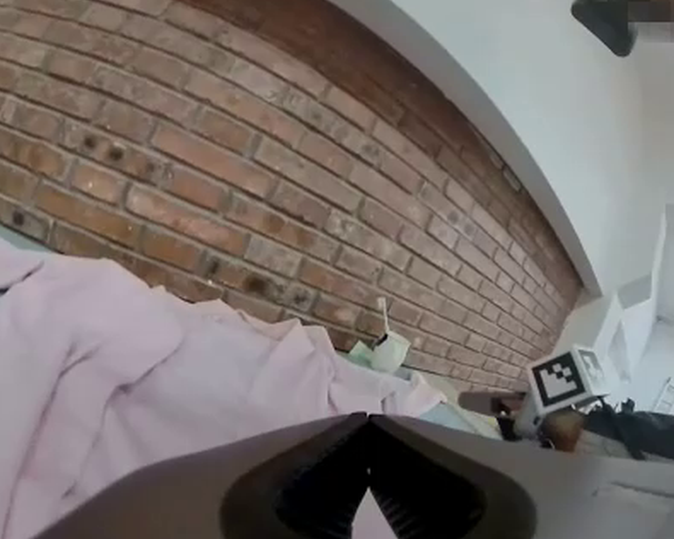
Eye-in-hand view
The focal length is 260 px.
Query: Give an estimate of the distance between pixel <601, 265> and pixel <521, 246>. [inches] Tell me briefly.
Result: Looks like 21.8in.
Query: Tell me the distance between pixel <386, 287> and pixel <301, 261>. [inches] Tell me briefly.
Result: Looks like 8.6in.
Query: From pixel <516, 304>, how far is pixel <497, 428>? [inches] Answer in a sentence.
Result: I get 21.3in.
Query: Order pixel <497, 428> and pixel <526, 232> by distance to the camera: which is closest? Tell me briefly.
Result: Pixel <497, 428>.
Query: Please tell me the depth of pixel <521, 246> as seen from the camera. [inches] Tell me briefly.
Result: Maybe 30.8in.
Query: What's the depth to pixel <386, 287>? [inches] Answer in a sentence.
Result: The depth is 24.1in.
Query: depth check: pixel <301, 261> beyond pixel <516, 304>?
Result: no
